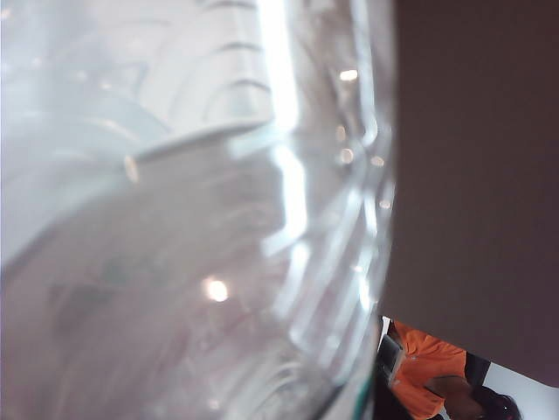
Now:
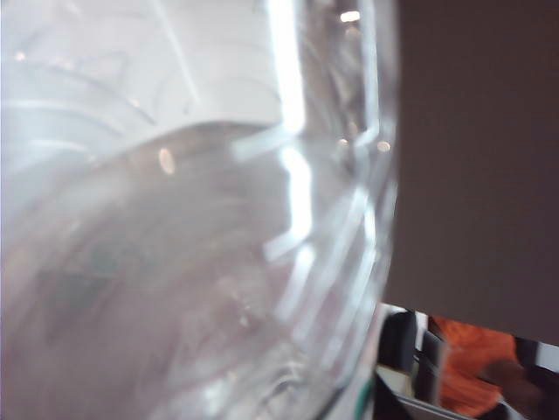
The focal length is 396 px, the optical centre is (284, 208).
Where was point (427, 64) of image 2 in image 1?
[452, 77]
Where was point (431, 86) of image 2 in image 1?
[451, 99]
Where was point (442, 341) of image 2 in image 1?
[400, 348]
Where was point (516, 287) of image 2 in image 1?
[493, 310]
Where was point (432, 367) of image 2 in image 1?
[388, 372]
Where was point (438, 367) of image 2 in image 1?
[391, 373]
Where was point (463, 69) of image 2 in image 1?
[486, 89]
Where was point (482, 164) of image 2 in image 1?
[485, 185]
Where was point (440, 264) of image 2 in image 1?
[423, 276]
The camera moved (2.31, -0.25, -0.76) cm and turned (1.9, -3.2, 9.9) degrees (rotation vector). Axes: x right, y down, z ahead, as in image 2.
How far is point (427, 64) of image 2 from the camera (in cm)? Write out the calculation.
In image 1: (452, 77)
Lens distortion: small
Corrected for the turn = (452, 77) rotated by (-1.9, 3.2, -9.9) degrees = (452, 59)
Parallax in x = 452 - 427 = 25 px
Pixels from centre = 452 - 284 = 168 px
Depth = (focal length * move right - pixels from centre * move ahead) / parallax = (396 * 2.31 - 168 * (-0.76)) / 25 = (914.76 - (-127.68)) / 25 = 1042.44 / 25 = 41.7 cm
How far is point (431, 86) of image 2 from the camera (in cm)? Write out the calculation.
In image 1: (451, 99)
Lens distortion: small
Corrected for the turn = (451, 99) rotated by (-1.9, 3.2, -9.9) degrees = (455, 81)
Parallax in x = 455 - 431 = 24 px
Pixels from centre = 455 - 284 = 171 px
Depth = (focal length * move right - pixels from centre * move ahead) / parallax = (396 * 2.31 - 171 * (-0.76)) / 24 = (914.76 - (-129.96)) / 24 = 1044.72 / 24 = 43.5 cm
